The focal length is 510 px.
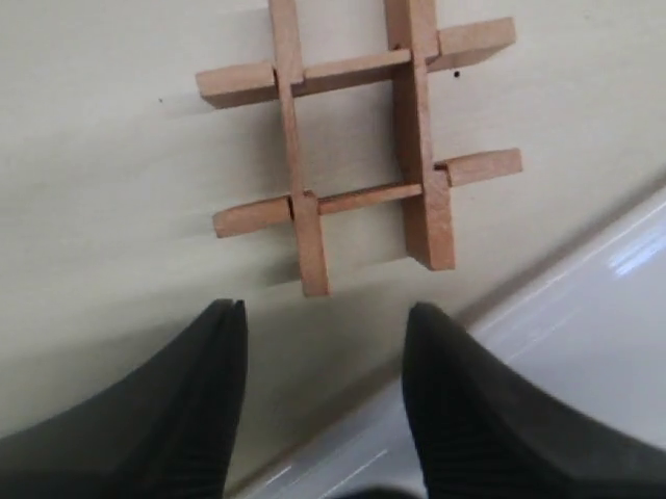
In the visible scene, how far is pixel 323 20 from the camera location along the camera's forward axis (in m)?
0.14

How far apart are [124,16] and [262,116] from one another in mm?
46

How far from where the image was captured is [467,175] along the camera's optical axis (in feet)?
0.39

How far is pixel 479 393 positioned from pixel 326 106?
92mm

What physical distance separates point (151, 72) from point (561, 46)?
115 millimetres

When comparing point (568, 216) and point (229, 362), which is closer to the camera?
point (229, 362)

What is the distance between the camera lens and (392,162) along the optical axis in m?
0.15

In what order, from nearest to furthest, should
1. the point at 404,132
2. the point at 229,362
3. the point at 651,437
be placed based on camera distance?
the point at 229,362 → the point at 404,132 → the point at 651,437

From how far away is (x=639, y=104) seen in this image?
148 mm

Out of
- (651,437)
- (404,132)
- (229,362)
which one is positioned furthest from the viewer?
(651,437)

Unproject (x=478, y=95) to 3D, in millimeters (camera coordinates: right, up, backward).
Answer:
(42, 37, -146)

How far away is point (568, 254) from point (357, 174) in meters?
0.07

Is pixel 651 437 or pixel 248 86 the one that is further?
pixel 651 437

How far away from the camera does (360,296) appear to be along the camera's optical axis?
5.88 inches

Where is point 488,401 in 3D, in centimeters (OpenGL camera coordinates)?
(2.3, -2.5, -7.5)

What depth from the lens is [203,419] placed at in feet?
0.28

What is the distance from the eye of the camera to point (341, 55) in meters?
0.14

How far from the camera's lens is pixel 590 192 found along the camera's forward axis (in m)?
0.15

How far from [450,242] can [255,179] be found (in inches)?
2.28

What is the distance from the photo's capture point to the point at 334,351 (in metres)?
0.15

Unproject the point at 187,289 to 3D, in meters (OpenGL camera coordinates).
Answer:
(-0.041, -0.018, -0.148)

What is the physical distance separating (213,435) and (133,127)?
0.293 feet

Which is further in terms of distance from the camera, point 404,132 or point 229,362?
point 404,132
